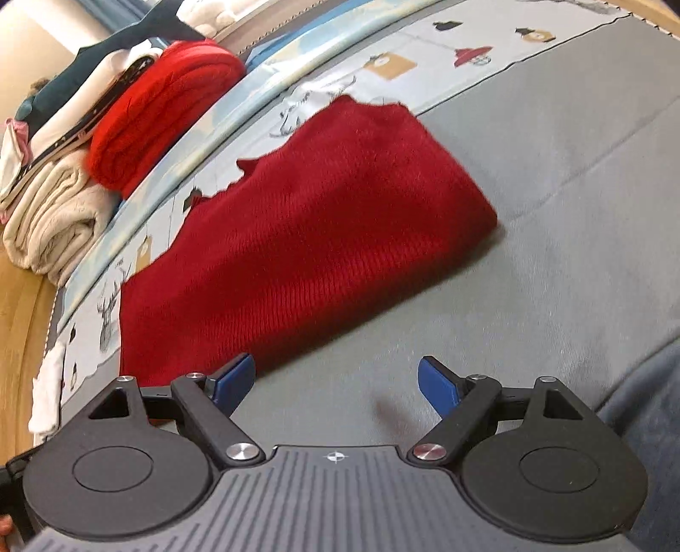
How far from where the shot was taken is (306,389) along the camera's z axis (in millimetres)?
260

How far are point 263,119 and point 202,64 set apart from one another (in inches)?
14.20

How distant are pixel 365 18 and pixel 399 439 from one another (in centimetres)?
87.2

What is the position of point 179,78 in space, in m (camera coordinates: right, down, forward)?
(-0.426, -0.560, 0.646)

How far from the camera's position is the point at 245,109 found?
608 millimetres

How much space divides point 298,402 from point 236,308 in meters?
0.12

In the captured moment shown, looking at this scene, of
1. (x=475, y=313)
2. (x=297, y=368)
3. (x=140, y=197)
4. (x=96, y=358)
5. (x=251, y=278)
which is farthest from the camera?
(x=140, y=197)

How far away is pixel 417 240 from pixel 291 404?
17.4 centimetres

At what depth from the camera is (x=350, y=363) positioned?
0.822 ft

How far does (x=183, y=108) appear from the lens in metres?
0.72

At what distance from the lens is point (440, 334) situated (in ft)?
0.74

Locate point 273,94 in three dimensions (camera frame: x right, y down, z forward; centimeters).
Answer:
(-13.7, -41.5, 58.8)

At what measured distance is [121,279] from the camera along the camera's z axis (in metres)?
0.60

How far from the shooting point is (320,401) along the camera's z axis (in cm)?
24.9

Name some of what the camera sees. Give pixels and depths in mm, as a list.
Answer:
- bright red sweater (162, 111): 697 mm

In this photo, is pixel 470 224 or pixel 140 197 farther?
pixel 140 197

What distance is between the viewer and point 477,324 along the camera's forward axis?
21.4 centimetres

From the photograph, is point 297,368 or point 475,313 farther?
point 297,368
